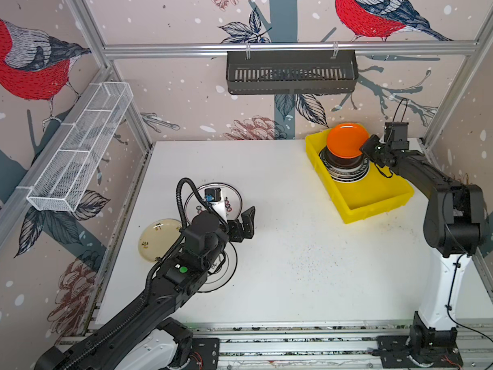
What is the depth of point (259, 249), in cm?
94.0
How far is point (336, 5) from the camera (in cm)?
90.4
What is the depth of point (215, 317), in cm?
81.9
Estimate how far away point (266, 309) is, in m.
0.834
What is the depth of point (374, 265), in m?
0.897
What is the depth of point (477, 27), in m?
0.933
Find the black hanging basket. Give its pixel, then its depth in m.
(250, 72), 0.972 m
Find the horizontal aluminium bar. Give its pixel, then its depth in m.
(472, 49), 0.959 m
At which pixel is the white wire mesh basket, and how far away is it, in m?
(67, 171), 0.743 m
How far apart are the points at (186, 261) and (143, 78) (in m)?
0.746
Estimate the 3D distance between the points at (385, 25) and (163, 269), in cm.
93.9
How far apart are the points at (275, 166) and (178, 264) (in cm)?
63.8
